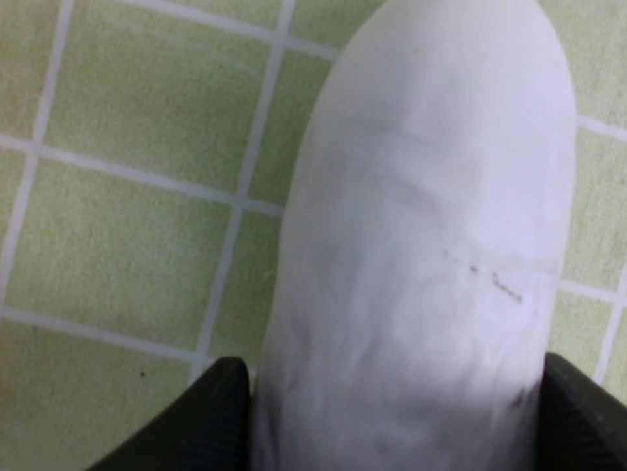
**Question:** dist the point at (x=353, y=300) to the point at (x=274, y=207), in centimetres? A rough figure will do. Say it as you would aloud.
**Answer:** Six centimetres.

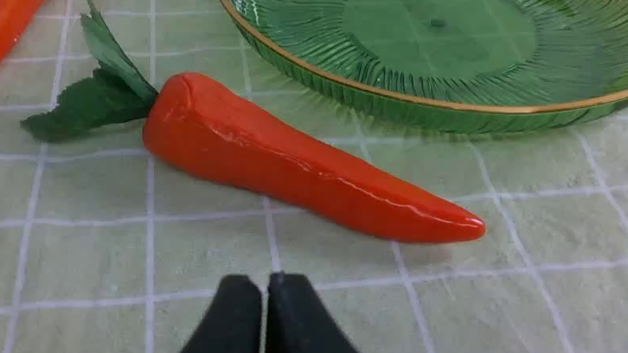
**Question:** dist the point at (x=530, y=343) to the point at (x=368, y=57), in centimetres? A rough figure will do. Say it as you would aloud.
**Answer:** Seventeen centimetres.

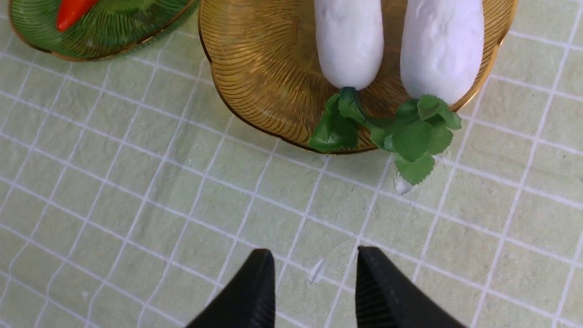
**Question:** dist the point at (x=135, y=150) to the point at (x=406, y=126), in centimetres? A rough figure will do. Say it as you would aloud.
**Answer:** Twenty-six centimetres.

